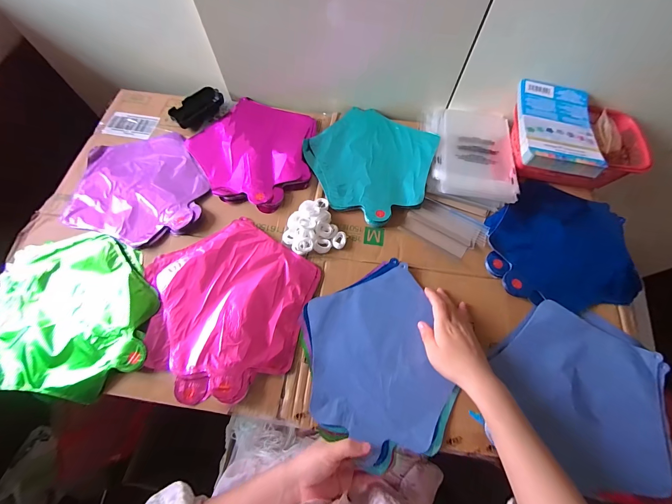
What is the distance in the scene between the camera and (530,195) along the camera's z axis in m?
0.572

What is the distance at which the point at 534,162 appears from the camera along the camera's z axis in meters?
0.464

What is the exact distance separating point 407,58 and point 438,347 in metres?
0.569

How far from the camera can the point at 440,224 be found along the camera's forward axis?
513mm

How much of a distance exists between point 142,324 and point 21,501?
99.5 centimetres

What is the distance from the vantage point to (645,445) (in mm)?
390

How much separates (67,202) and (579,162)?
34.23 inches

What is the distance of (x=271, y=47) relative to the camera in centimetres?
55.7

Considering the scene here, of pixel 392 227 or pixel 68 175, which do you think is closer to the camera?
pixel 392 227

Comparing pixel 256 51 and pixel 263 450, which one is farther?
pixel 256 51

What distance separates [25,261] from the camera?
0.494m

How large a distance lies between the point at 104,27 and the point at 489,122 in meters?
1.099

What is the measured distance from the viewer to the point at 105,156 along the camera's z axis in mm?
578

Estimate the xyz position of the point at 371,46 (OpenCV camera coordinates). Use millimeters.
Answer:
(71, -413, 590)

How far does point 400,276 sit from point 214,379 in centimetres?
30.8

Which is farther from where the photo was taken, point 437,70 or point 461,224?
point 437,70

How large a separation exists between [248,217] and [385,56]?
1.422 ft

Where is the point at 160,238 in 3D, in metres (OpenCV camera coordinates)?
(-0.298, -0.023, 0.500)

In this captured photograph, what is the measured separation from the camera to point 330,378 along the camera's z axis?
421mm

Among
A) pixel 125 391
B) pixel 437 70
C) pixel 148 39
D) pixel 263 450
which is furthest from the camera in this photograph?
pixel 148 39

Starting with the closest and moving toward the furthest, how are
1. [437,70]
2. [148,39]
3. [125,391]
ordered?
1. [125,391]
2. [437,70]
3. [148,39]

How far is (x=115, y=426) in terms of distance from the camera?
1.067 meters

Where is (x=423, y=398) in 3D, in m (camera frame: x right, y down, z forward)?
(0.122, 0.206, 0.413)
